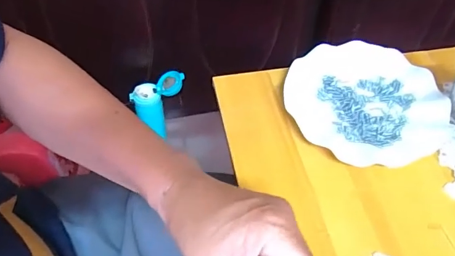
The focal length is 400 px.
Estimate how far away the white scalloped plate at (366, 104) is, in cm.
48.4
